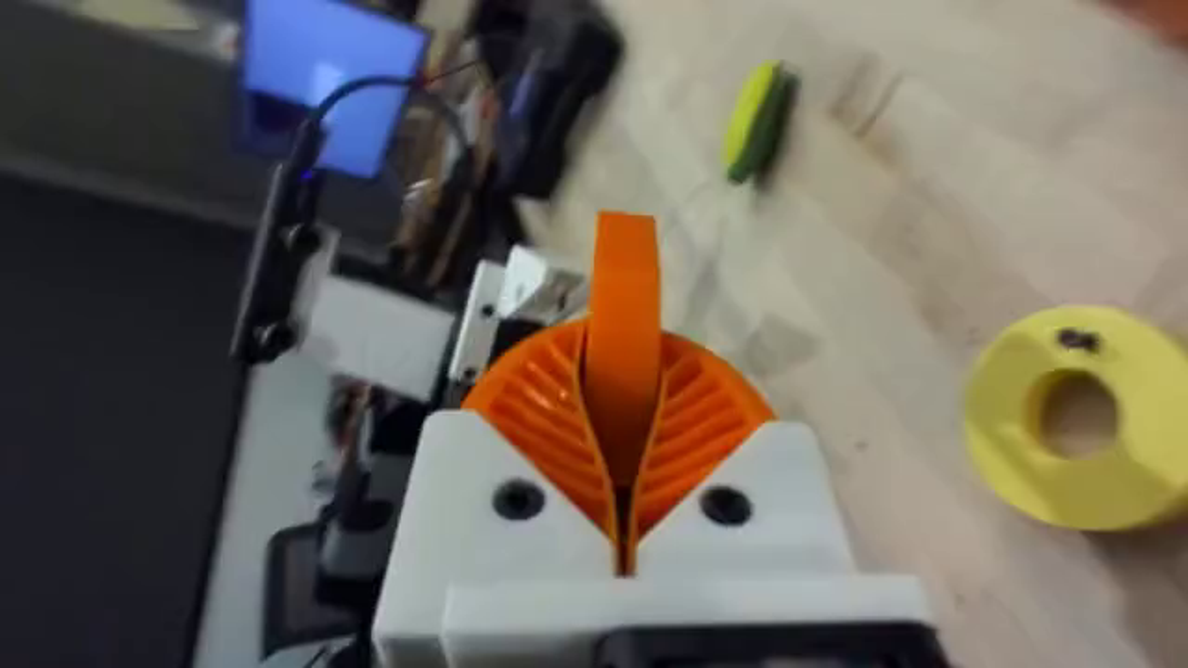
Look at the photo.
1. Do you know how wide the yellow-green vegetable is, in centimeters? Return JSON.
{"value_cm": 4.2}
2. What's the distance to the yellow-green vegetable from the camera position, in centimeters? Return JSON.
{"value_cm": 48.5}
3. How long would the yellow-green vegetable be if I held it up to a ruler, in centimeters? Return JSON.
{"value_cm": 9.0}
